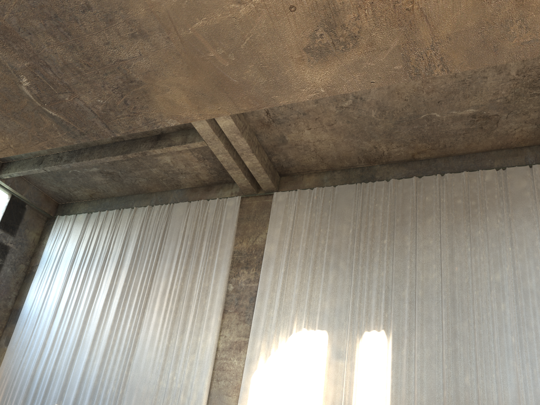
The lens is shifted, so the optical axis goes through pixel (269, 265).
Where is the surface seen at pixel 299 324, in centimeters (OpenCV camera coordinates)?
(74, 148, 1166)

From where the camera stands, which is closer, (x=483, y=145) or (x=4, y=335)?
(x=483, y=145)

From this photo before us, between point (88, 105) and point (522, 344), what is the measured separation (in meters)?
9.21

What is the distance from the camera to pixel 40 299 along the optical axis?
15.6 meters

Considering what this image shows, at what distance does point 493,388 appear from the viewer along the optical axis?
9.40 m

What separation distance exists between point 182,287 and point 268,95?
10.3m

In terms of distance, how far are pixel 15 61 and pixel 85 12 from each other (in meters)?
0.96

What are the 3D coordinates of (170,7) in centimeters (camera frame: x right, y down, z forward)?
(-68, -176, 317)

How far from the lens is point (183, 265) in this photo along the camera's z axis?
45.4 ft

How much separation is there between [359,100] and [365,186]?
98.0 inches

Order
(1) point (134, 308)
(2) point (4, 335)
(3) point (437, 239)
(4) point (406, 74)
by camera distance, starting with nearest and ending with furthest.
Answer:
(4) point (406, 74) → (3) point (437, 239) → (1) point (134, 308) → (2) point (4, 335)

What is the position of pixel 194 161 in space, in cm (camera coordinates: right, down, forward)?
(-230, -315, 1410)

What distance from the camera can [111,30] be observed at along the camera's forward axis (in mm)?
3412

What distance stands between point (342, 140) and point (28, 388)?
11.7 meters

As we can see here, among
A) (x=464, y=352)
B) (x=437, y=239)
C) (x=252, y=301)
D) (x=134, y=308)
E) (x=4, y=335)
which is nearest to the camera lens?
(x=464, y=352)

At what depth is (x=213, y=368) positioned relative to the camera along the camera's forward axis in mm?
12175

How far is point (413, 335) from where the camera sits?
34.5 ft

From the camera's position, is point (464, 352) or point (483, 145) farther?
point (483, 145)

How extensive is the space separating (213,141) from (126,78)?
8.60 m

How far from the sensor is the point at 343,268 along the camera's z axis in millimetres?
11831

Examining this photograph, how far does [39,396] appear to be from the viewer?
13755 millimetres

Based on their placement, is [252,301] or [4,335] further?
[4,335]

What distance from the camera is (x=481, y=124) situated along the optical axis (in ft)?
36.5
